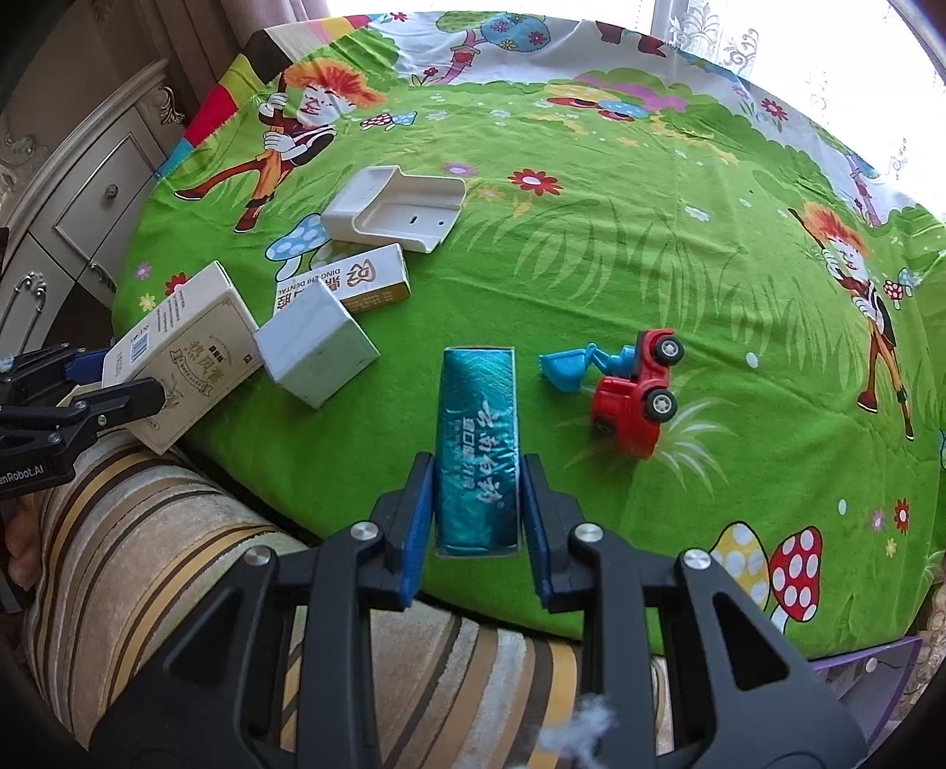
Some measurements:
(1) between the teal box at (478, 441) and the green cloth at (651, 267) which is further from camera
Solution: the green cloth
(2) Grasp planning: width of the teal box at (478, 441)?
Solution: 26 mm
